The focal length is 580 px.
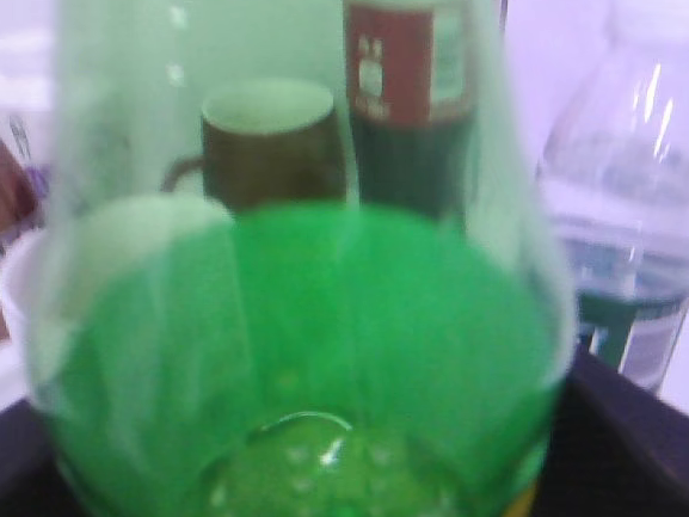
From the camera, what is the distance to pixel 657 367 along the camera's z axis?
0.639ft

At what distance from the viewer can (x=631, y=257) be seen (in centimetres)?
17.3

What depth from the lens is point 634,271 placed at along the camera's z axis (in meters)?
0.174

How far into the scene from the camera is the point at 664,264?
0.172 meters
